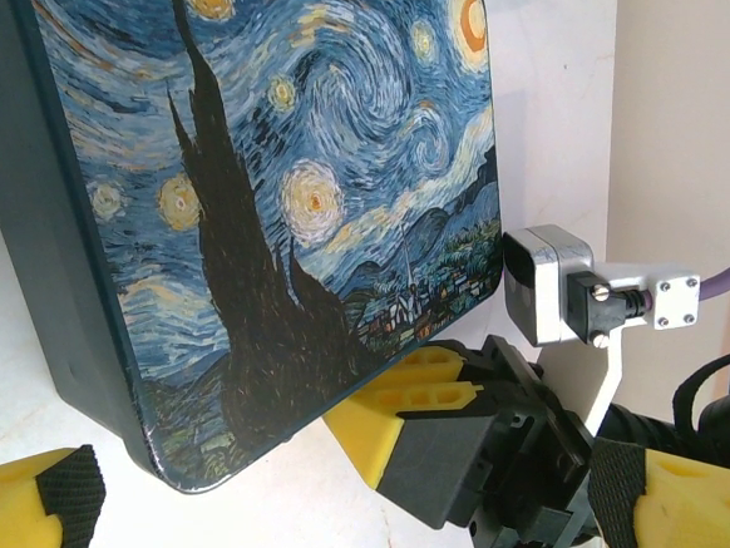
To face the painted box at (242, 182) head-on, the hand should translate 24 mm left and 44 mm up.
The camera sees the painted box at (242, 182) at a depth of 118 mm.
